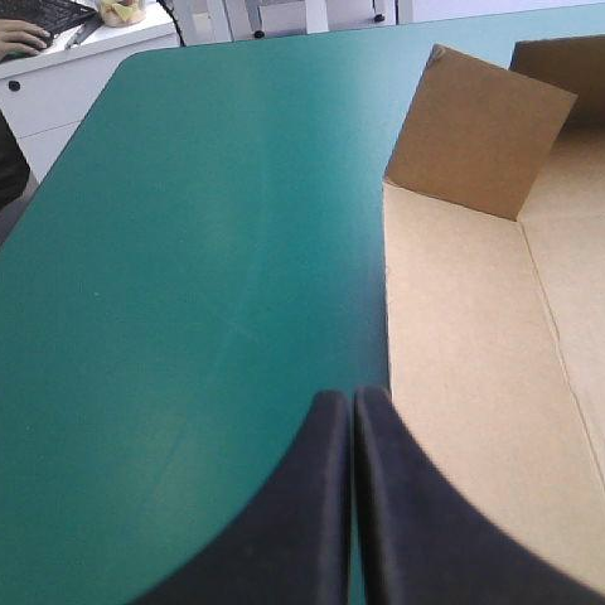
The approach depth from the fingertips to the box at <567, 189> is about 31.3cm.
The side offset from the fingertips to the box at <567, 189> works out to 15.3cm right.
